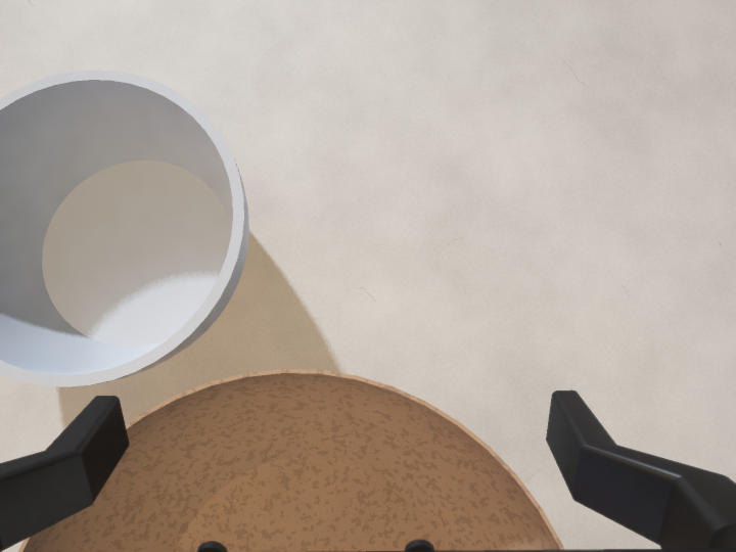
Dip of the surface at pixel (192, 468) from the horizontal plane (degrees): 46
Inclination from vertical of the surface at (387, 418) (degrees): 34
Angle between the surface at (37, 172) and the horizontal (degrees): 72
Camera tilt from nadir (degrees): 11
